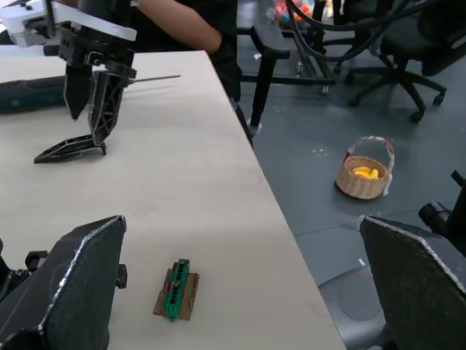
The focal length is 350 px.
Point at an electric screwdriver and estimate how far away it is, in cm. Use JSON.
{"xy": [23, 92], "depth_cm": 43.2}
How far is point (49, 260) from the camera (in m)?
0.071
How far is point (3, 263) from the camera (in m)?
0.180
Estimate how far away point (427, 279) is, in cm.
7.1
